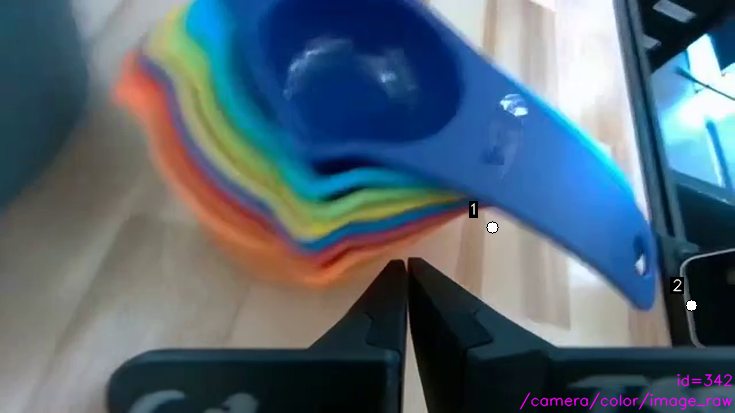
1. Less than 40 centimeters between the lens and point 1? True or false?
true
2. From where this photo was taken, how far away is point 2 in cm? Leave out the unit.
18.0
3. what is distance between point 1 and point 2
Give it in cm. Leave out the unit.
10.5
